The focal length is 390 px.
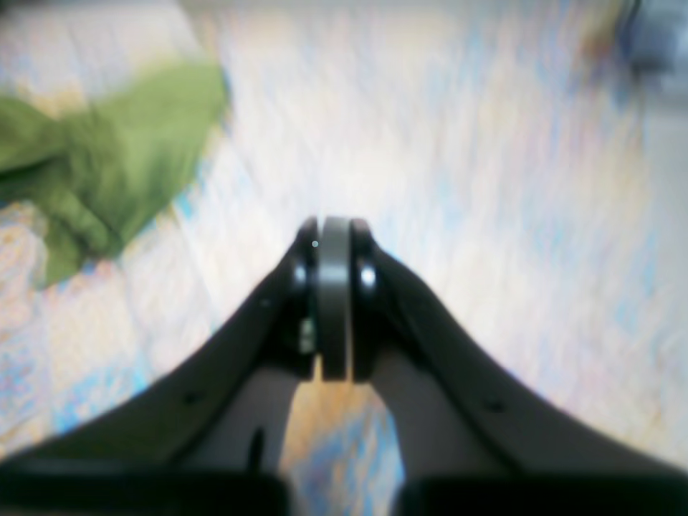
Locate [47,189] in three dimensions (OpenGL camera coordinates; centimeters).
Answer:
(-37.9, 8.8, -49.5)

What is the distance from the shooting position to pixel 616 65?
0.46 m

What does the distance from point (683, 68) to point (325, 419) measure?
539 mm

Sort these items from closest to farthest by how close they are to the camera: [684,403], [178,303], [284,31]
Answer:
[684,403] < [178,303] < [284,31]

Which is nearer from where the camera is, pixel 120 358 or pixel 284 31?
pixel 120 358

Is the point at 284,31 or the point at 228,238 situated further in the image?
the point at 284,31

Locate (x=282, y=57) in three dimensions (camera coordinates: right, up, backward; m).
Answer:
(-0.089, 0.290, -0.566)

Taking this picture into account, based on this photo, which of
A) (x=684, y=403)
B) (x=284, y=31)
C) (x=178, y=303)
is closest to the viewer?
(x=684, y=403)

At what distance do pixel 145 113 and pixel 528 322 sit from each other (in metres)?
0.55

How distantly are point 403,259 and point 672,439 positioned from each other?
23.8cm

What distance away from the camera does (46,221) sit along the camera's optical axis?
0.48 meters

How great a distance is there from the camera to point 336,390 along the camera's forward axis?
12.94 inches

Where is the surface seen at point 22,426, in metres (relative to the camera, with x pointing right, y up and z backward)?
(-0.304, -0.159, -0.363)

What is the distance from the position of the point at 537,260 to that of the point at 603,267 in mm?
53

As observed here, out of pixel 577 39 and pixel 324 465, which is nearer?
pixel 324 465

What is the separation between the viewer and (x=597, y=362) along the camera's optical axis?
1.001 ft

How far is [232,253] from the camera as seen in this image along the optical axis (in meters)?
0.42

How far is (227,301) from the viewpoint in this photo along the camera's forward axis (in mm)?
387

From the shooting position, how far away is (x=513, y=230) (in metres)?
0.38

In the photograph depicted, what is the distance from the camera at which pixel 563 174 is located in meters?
0.40

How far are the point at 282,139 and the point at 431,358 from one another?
462mm

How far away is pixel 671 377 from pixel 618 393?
0.04 metres

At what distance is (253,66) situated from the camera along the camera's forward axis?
22.37 inches
